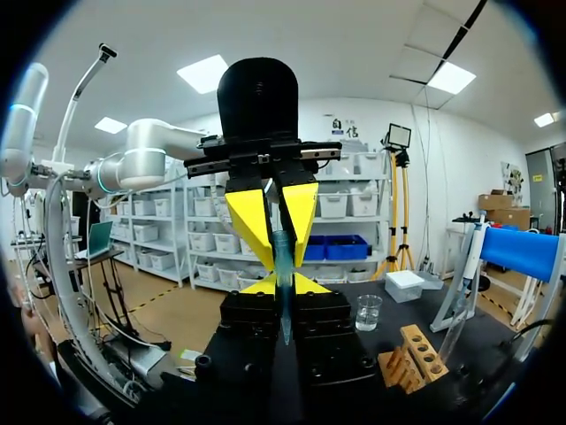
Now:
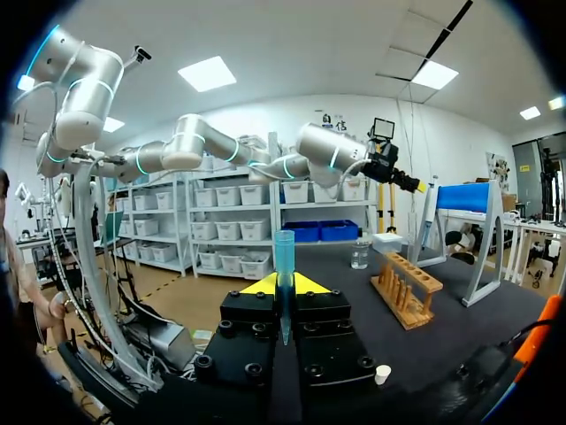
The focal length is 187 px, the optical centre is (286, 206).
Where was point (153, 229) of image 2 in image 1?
[152, 236]
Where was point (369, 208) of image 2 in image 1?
[380, 224]
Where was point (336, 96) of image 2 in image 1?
[347, 100]
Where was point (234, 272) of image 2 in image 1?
[232, 287]
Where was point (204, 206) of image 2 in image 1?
[203, 216]
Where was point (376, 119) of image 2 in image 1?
[391, 126]
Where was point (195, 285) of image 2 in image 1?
[191, 297]
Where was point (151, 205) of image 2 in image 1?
[150, 211]
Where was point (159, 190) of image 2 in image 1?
[158, 196]
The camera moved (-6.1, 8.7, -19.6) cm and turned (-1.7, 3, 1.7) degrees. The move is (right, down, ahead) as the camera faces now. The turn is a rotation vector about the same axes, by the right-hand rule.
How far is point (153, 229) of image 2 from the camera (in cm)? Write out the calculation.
In image 1: (152, 236)
Lens distortion: too large to triangulate
Depth by eye ≈ 257.9 cm
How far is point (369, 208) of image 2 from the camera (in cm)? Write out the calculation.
In image 1: (380, 224)
Lens distortion: too large to triangulate
Depth by eye ≈ 238.4 cm
